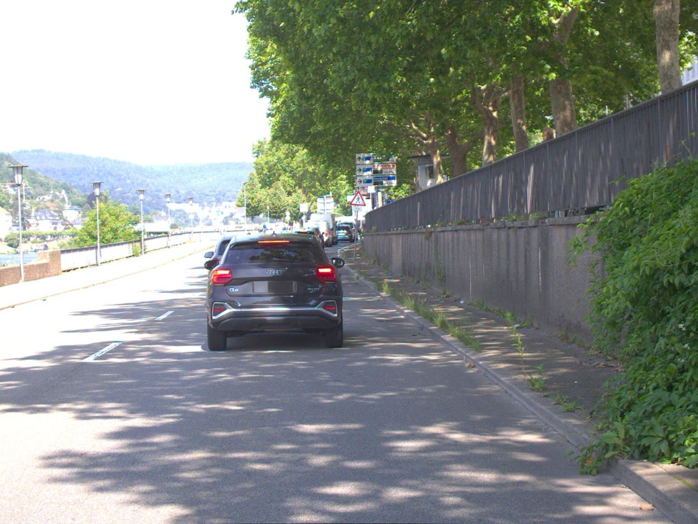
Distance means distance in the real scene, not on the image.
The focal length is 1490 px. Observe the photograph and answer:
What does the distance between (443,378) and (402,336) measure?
6479 mm

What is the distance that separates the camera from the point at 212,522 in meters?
7.95

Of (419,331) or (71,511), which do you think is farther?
(419,331)

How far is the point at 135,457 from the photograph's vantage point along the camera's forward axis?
1042 cm

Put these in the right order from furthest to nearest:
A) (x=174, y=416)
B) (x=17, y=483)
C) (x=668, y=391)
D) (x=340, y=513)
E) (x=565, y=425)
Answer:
1. (x=174, y=416)
2. (x=565, y=425)
3. (x=668, y=391)
4. (x=17, y=483)
5. (x=340, y=513)

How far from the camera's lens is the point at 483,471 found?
9.53m

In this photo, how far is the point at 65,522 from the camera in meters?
8.13

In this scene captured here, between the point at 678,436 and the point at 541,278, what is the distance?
11.6 metres

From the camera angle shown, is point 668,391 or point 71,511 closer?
point 71,511

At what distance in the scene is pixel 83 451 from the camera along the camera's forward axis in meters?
10.7

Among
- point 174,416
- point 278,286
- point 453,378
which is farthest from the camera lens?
point 278,286

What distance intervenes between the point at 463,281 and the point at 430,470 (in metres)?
21.6

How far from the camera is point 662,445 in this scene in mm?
8772

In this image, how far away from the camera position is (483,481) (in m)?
9.21

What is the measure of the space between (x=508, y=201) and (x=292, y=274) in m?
7.24

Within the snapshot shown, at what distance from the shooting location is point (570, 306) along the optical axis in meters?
18.1

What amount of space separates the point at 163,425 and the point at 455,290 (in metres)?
20.4

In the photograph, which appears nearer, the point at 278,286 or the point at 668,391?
the point at 668,391

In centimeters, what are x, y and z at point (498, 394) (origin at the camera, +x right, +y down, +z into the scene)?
(139, 122, 1389)

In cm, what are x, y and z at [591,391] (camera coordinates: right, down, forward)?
(206, 109, 1275)

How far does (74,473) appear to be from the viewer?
31.9 ft

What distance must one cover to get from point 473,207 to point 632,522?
889 inches

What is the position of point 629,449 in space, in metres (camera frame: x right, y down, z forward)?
(1.65, 1.10, 8.80)
